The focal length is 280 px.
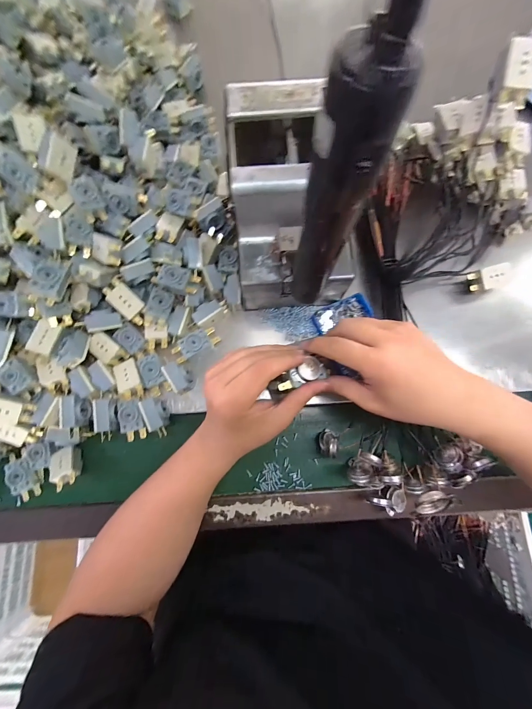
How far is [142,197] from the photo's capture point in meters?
0.339

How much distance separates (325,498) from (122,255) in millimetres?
385

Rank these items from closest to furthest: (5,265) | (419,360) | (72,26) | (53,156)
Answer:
(419,360) < (53,156) < (5,265) < (72,26)

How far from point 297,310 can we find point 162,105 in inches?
14.27

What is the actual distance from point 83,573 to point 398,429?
0.365 metres

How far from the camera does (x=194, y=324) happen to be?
1.121ft

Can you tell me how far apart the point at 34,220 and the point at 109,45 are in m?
0.254

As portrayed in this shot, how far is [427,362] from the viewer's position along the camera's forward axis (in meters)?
0.223

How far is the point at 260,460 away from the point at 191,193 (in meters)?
0.361

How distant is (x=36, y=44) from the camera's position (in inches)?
13.31

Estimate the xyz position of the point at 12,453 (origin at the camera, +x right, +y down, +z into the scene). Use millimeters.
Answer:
(-313, 123, 340)

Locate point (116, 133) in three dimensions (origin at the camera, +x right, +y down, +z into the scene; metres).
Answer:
(-0.181, -0.268, 0.334)

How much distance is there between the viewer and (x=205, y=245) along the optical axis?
1.149 ft

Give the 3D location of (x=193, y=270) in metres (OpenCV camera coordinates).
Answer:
(-0.090, -0.104, 0.341)

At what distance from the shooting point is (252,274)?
0.292m

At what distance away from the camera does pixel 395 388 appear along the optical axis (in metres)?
0.227

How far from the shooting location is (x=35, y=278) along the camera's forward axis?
11.35 inches

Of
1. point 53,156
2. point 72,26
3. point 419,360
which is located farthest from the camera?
point 72,26

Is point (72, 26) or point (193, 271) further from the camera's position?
point (72, 26)

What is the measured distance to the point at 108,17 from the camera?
381 mm

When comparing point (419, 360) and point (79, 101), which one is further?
point (79, 101)

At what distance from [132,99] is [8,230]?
261mm
